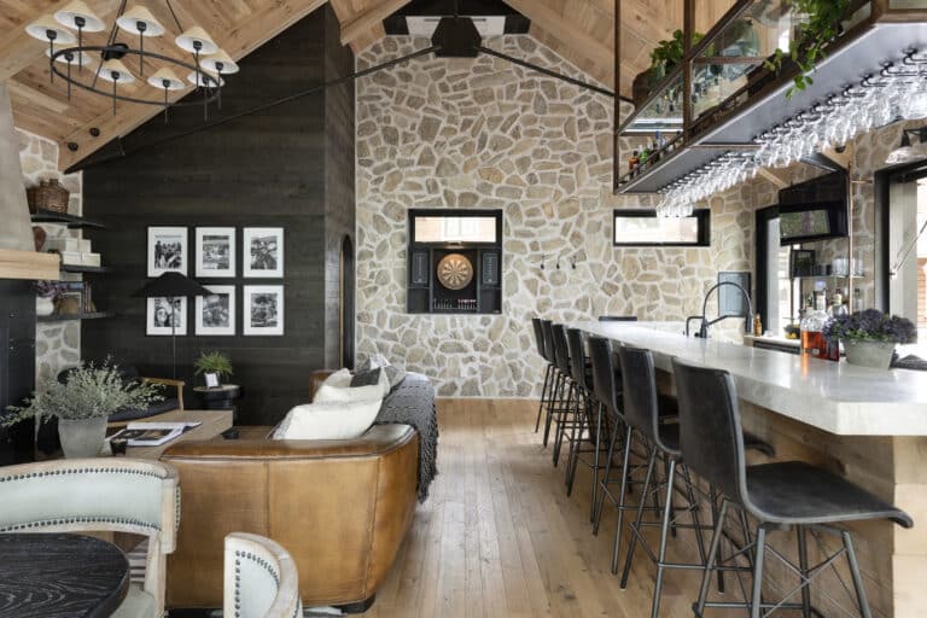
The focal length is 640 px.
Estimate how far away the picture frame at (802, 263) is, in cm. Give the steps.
Edge pixels: (802, 248), (802, 277)
True size: about 31.1 cm
Size in the image = 277 - 248 = 29 px
Distance from the camera = focal length * true size / size in the image = 640 * 31.1 / 29 = 686.3 cm
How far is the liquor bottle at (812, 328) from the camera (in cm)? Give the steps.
Edge pixels: (819, 291), (818, 357)
True size: about 32.9 cm
Size in the image = sqrt((819 - 818)^2 + (357 - 291)^2) = 66 px
Distance from the camera = focal length * true size / size in the image = 640 * 32.9 / 66 = 319.0 cm
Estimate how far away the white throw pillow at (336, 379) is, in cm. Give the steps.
Edge pixels: (319, 384), (350, 384)
True size: about 21.9 cm
Size in the image = 350 - 319 = 31 px
Distance from the camera = focal length * true size / size in the image = 640 * 21.9 / 31 = 452.1 cm
